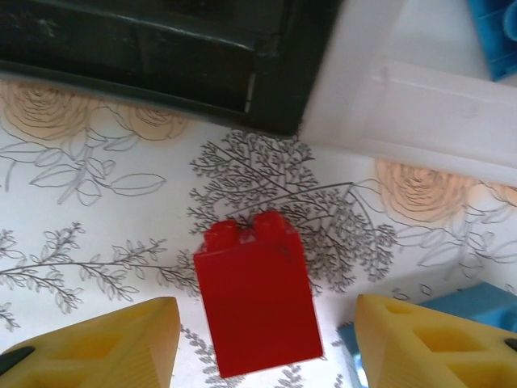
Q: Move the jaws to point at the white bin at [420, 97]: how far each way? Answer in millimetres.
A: 38 mm to the right and 60 mm up
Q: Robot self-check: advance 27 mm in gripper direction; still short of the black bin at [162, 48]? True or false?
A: false
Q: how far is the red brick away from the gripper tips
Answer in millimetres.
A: 4 mm
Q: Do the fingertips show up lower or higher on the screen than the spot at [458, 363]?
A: higher
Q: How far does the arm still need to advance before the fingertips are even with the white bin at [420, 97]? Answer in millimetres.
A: 11 mm
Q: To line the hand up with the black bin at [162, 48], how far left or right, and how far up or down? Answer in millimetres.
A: 26 mm to the left and 70 mm up
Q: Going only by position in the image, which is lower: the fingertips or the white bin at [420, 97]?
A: the fingertips
